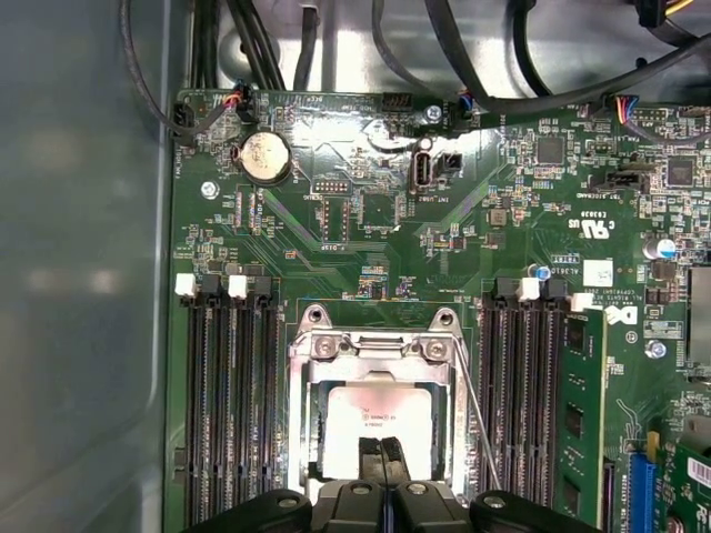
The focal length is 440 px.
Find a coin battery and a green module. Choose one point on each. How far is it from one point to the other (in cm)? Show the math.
Coin battery: at (263, 157), depth ~ 18.2 cm
Green module: at (577, 422), depth ~ 17.0 cm
Gap across the image ~ 16.4 cm
Depth gap = 18.2 - 17.0 = 1.2 cm
Distance = sqrt(gap across the image**2 + depth gap**2) = sqrt(16.4**2 + 1.2**2) = 16.4 cm
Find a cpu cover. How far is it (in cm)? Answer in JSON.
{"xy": [373, 347], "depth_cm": 18.2}
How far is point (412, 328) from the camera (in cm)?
18.8
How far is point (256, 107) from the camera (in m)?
0.188
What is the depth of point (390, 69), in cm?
20.0
